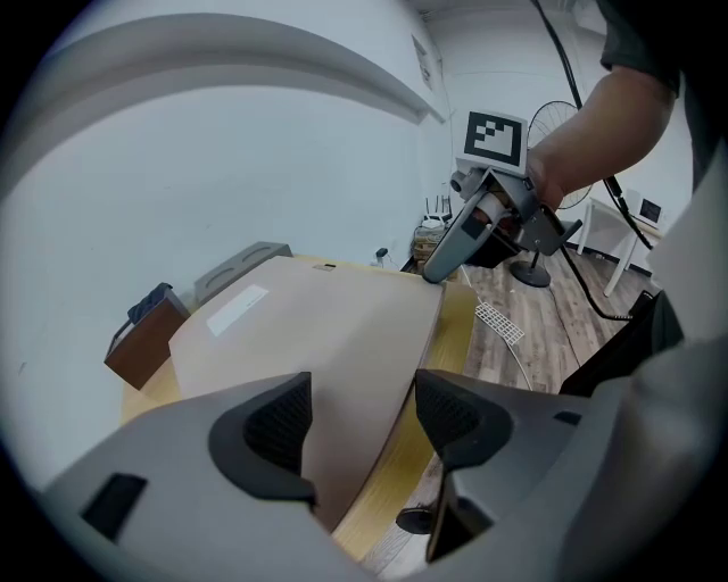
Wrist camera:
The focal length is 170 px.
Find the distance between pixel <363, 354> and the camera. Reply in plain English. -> 110 millimeters, roughly.
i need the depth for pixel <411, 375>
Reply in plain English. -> It's roughly 98 millimeters from the lens.
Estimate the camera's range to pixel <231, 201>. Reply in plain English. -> Estimated at 400 millimeters.
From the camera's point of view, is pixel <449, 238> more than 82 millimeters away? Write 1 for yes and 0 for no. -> 1
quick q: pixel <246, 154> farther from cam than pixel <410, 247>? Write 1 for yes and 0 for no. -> 0
